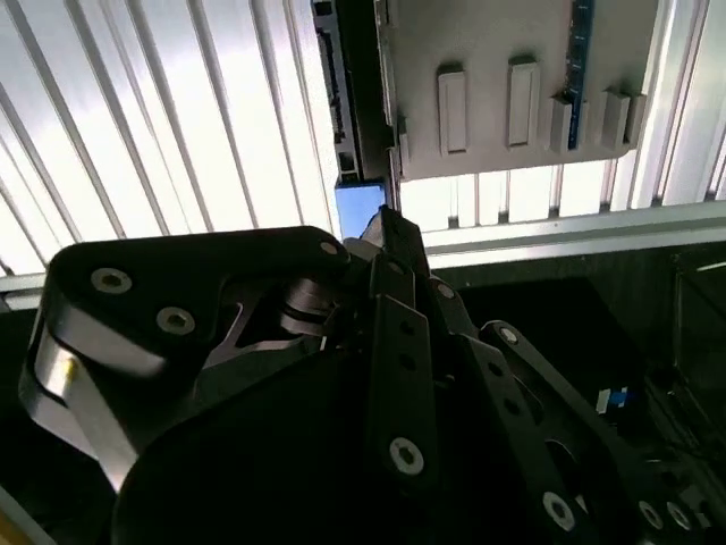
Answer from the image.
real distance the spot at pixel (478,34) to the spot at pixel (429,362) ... 261 millimetres
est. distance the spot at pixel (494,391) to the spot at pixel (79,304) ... 75 millimetres
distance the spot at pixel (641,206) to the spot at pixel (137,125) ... 388 millimetres
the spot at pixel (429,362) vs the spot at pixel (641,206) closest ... the spot at pixel (429,362)
